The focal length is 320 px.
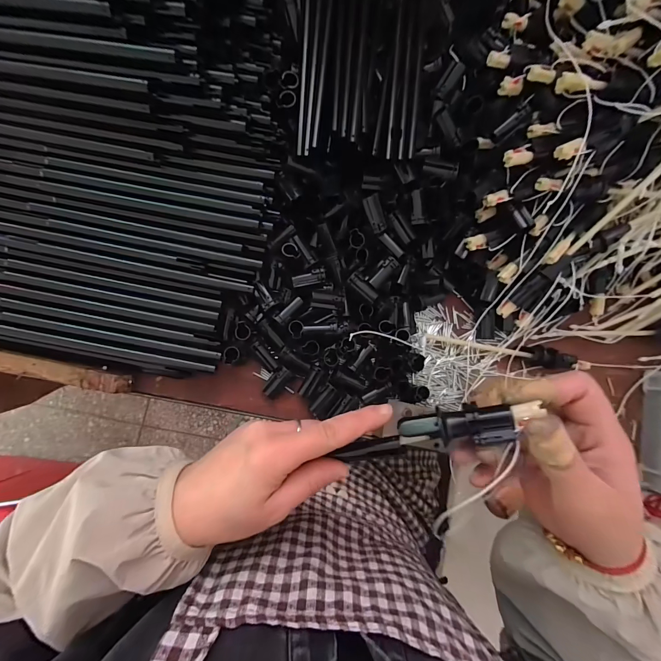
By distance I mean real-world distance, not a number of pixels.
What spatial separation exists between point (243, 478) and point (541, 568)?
0.671ft

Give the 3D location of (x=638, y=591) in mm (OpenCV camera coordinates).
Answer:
(179, 151, 183)

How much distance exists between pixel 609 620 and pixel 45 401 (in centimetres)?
134.3

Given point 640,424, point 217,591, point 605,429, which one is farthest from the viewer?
point 640,424

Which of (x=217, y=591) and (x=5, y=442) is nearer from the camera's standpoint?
(x=217, y=591)

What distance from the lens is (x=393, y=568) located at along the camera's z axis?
244mm

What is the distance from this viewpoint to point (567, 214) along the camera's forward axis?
0.320 metres

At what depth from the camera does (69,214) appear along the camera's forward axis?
1.010 ft

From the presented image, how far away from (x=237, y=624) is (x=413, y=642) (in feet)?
0.333

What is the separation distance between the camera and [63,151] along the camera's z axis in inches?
11.78

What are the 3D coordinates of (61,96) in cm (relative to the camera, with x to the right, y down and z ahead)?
(-22.8, -19.9, 26.7)

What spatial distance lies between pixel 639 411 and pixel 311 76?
0.532 meters

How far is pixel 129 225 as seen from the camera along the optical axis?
1.044 feet

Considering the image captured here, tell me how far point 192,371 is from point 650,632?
0.374m

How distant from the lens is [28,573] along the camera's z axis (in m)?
0.197

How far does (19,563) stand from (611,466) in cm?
36.7

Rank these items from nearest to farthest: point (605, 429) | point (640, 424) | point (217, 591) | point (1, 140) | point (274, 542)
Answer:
point (605, 429) < point (217, 591) < point (274, 542) < point (1, 140) < point (640, 424)

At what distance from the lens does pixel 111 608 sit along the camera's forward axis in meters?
0.219

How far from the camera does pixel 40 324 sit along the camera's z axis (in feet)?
1.001

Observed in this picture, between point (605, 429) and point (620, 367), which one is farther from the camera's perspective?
point (620, 367)

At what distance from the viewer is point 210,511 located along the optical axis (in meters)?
0.191

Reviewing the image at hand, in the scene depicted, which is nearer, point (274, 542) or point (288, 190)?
point (274, 542)

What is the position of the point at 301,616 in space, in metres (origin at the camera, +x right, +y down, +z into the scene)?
(-0.017, 0.169, 0.187)
